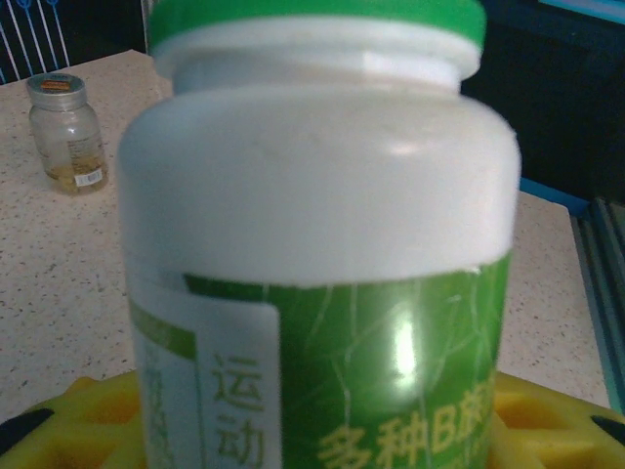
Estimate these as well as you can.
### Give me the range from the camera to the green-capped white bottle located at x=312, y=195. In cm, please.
4.1

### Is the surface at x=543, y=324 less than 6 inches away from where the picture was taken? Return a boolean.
false

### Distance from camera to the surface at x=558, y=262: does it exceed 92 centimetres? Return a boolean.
false

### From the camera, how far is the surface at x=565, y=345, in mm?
317

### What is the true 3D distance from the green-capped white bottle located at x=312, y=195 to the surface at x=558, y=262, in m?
0.446

